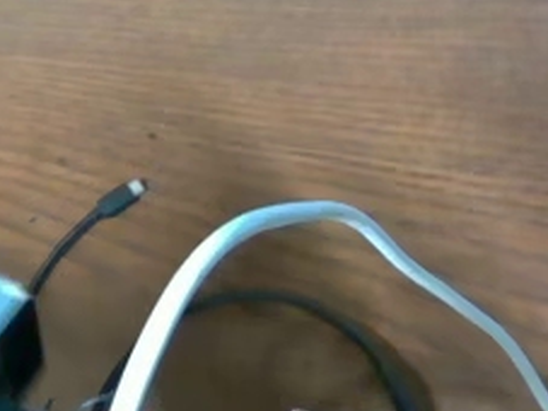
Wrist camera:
The range from the camera to the spot at (537, 20) is 17 inches.
The spot at (496, 252) appears at a camera distance of 15 inches.
Going straight from the spot at (73, 134) to the spot at (271, 117) covers 5 inches.
A string stretched from the spot at (440, 6) to the spot at (42, 404) would measure 12 inches.
The estimated depth of the spot at (418, 223) from the camera is 15 inches.
Comparing the spot at (73, 134) and the spot at (42, 404), the smaller distance from the camera belongs to the spot at (42, 404).
